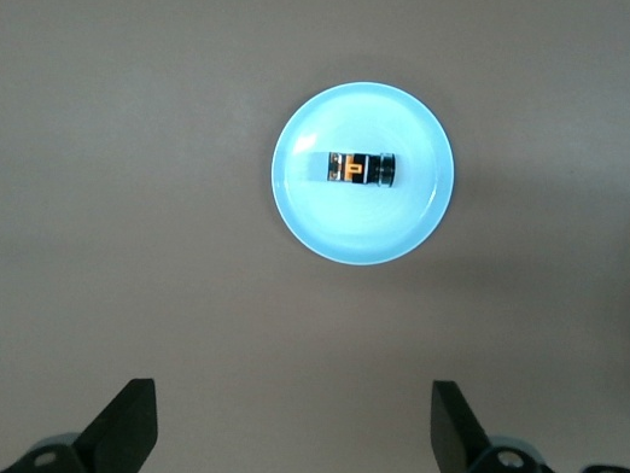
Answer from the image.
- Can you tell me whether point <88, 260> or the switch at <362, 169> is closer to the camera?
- Going with the switch at <362, 169>.
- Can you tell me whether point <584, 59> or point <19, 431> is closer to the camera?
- Going with point <584, 59>.
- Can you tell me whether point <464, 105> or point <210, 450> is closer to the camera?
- Going with point <464, 105>.
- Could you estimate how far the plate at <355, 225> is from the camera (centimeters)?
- Its depth is about 49.8 centimetres.
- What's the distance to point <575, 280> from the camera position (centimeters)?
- Depth: 50.1 centimetres.
